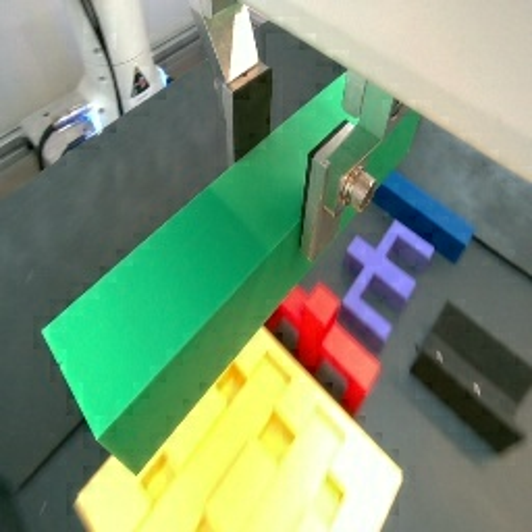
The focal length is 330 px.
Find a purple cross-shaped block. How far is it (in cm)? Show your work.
Location: (377, 275)
Edge pixels: (350, 323), (404, 227)
Apparent size = √((404 - 350)² + (323 - 227)²) = 110 px
Physical size ≈ 15.6 cm
Depth = focal length × physical size / apparent size = 330 × 15.6 / 110 = 46.8 cm
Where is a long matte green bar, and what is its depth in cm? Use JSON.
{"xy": [142, 346], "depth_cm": 11.6}
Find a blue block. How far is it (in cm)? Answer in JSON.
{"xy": [449, 233], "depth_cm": 49.6}
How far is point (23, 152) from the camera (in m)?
0.623
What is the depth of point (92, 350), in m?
0.114
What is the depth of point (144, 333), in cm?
11.8
